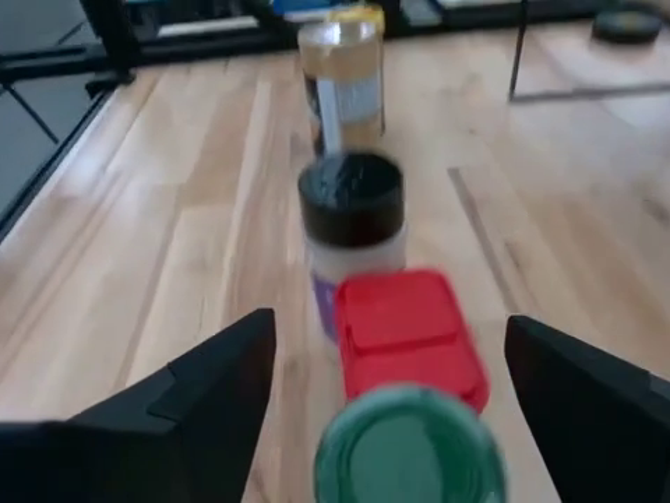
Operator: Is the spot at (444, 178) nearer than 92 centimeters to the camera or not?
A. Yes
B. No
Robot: A.
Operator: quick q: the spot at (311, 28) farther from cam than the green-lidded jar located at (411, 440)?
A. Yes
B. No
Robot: A.
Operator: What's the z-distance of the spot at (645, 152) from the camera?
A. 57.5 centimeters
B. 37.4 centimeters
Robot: B.
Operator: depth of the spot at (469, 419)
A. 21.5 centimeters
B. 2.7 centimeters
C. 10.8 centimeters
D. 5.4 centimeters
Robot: C.
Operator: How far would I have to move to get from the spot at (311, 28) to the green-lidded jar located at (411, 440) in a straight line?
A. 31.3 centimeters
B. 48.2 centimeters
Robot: A.
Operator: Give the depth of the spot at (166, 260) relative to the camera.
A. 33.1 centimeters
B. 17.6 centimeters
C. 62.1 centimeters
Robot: A.
